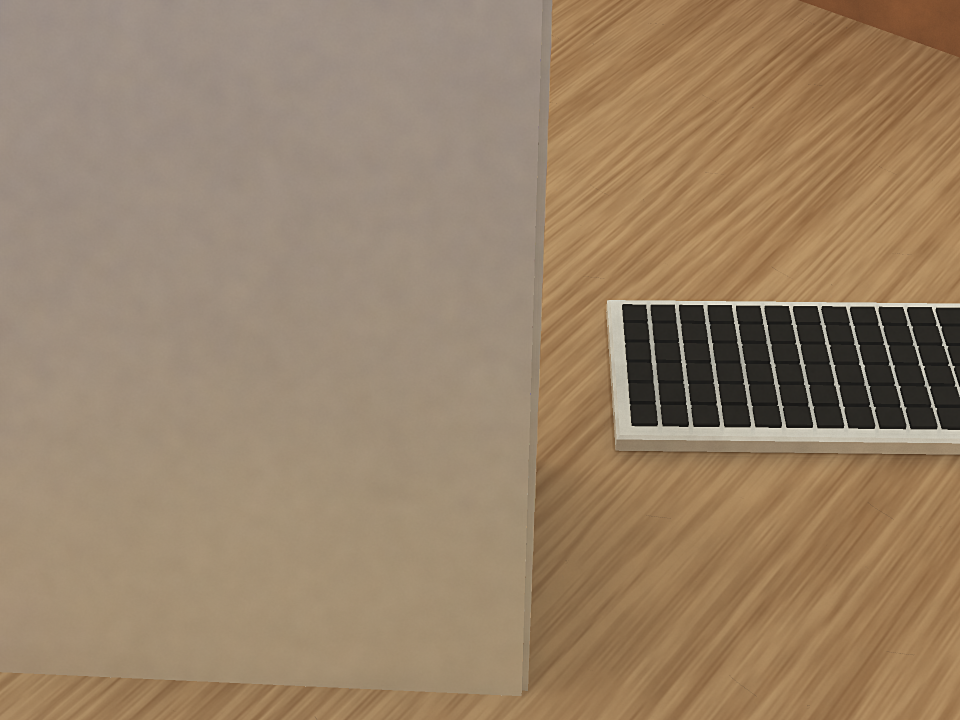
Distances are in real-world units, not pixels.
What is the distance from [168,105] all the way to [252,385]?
0.467ft

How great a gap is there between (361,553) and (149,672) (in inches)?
6.31

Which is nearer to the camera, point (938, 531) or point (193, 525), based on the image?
point (193, 525)

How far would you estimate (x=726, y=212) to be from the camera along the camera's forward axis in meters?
1.088

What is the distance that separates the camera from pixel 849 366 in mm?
942

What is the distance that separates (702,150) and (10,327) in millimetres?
660

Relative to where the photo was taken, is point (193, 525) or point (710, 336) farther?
point (710, 336)

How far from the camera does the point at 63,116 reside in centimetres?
54.4

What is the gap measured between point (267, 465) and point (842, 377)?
16.62 inches

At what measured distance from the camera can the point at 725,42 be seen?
1.261 metres

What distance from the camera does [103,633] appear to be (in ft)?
2.508

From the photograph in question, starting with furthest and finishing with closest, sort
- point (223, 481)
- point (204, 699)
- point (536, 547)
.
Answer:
point (536, 547) > point (204, 699) > point (223, 481)

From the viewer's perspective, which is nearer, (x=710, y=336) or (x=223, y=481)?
(x=223, y=481)

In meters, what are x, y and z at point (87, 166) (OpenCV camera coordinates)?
(-0.149, -0.073, 0.560)

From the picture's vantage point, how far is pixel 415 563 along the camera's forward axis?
711 millimetres

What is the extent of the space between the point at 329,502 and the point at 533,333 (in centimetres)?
14.1

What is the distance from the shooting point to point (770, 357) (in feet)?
3.127

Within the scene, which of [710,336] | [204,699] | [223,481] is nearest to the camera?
[223,481]

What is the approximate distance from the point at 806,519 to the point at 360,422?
0.339 m

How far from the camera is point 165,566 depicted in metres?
0.723

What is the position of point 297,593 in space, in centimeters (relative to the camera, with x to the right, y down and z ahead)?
(-9.1, 11.6, 73.2)

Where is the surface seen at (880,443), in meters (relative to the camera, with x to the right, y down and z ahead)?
(0.244, 0.051, 0.901)

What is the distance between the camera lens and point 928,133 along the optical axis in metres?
1.161
